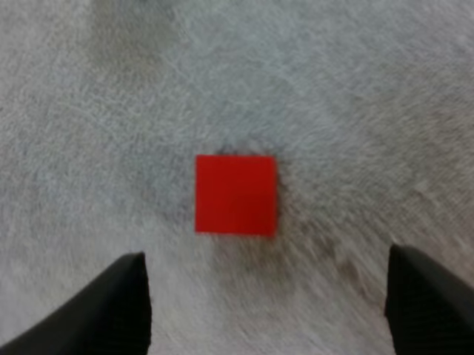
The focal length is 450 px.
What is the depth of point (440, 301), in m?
0.088
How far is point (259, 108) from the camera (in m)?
0.261
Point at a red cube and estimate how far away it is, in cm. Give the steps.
Pixel: (235, 194)
Edges: (195, 195), (277, 195)
Size in pixels = 277 - 195 = 82 px
Physical size ~ 4.1 cm
Distance = focal length * physical size / size in pixels = 450 * 4.1 / 82 = 22.5 cm
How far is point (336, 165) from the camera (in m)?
0.252
